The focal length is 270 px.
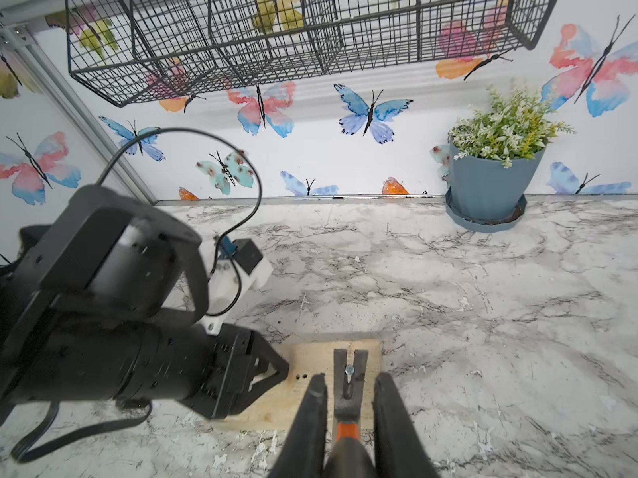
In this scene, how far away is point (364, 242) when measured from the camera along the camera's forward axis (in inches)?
19.07

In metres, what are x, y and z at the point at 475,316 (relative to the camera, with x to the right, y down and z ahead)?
(0.214, 0.098, 0.346)

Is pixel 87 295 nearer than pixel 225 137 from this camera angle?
Yes

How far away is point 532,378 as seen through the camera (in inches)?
11.19

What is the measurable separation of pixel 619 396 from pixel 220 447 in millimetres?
441

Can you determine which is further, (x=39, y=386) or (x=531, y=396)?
(x=531, y=396)

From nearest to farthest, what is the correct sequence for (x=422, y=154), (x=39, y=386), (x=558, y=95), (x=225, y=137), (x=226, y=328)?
(x=39, y=386) → (x=226, y=328) → (x=558, y=95) → (x=422, y=154) → (x=225, y=137)

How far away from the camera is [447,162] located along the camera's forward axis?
507mm

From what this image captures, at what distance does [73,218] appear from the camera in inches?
5.81

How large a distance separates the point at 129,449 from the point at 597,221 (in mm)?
733

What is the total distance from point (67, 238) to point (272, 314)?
309 mm

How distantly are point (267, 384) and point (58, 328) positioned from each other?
0.160 meters

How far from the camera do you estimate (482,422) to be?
0.893 feet

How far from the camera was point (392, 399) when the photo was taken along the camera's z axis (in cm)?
7.8

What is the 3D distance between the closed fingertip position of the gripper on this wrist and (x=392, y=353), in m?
0.278

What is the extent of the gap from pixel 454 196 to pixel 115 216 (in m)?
0.469

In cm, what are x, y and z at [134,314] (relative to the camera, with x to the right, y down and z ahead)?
(-10.5, 4.0, 16.5)

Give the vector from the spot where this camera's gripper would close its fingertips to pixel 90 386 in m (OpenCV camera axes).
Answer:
(-0.137, 0.027, 0.069)

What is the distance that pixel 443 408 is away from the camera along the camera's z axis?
29.0cm

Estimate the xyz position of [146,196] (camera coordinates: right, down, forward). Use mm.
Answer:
(-460, -108, 770)

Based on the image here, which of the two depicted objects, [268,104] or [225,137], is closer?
[268,104]

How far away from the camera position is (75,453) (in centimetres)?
36.7

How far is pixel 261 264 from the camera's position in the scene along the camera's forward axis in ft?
0.910

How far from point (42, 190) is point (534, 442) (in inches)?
35.64

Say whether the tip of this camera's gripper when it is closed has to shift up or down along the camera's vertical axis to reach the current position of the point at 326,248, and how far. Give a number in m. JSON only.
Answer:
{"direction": "up", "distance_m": 0.033}

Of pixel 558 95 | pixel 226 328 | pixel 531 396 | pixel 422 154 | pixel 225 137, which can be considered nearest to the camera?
pixel 226 328

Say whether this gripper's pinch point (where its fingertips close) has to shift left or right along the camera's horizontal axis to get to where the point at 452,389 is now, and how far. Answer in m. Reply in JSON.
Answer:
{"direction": "right", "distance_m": 0.147}
